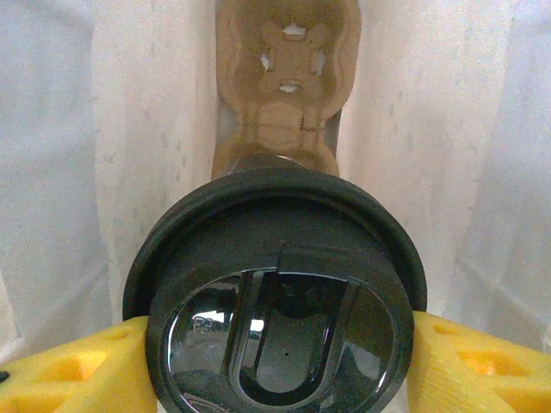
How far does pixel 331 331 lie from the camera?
0.266 feet

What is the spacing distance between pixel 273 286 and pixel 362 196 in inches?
1.31

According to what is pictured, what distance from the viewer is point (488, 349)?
71 mm

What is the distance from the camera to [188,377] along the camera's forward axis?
8.1 cm

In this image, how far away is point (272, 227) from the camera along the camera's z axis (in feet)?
0.26

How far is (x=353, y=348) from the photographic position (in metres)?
0.08

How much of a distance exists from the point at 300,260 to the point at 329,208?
22 millimetres

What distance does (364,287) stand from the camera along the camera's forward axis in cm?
7.7

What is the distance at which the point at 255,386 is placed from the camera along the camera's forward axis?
0.08 metres

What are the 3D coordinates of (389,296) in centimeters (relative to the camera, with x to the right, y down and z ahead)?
(2.6, 2.1, 7.8)

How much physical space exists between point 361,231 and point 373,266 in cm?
1.4

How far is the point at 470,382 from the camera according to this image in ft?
0.20

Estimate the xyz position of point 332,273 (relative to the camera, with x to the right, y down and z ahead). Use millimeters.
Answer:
(12, 14, 73)

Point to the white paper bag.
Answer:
(69,172)

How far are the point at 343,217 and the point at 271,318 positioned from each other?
32 millimetres

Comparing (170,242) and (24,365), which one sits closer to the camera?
(24,365)

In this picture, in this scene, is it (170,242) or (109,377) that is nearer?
(109,377)

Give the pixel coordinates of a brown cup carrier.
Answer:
[288, 52]
